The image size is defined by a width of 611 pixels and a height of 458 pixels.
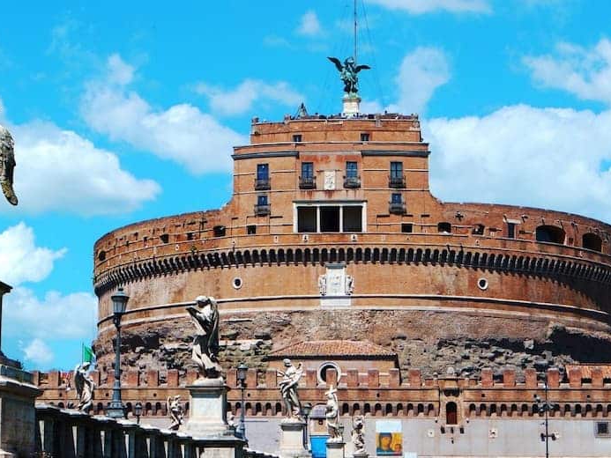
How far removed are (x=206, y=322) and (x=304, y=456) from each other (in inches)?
346

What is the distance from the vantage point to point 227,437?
24.0m

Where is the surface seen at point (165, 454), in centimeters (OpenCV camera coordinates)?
(-193, 311, 2229)

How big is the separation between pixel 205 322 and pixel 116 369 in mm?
5681

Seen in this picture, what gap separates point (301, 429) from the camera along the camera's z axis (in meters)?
32.8

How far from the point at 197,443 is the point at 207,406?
0.60m

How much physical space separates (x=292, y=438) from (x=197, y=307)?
9.24 meters

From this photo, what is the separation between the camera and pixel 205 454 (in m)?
23.8

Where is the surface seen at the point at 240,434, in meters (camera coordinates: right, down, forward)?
(-1.30, 4.11, 32.26)

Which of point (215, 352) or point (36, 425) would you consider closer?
point (36, 425)

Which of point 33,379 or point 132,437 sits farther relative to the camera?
point 132,437

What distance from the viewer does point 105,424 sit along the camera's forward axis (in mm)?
19469

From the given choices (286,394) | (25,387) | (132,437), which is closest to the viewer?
(25,387)

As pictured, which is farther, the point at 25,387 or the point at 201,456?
the point at 201,456

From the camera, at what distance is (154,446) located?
864 inches

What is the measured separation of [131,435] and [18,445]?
281 inches

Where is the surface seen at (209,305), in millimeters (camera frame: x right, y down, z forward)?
(-1403, 1114, 23600)

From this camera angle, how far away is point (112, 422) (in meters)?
19.8

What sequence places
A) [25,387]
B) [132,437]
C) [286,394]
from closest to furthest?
[25,387] < [132,437] < [286,394]

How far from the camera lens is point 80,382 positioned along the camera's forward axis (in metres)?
30.2

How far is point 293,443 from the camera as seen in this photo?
3228 centimetres

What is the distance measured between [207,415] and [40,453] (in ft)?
27.7

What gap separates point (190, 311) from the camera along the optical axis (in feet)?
76.8
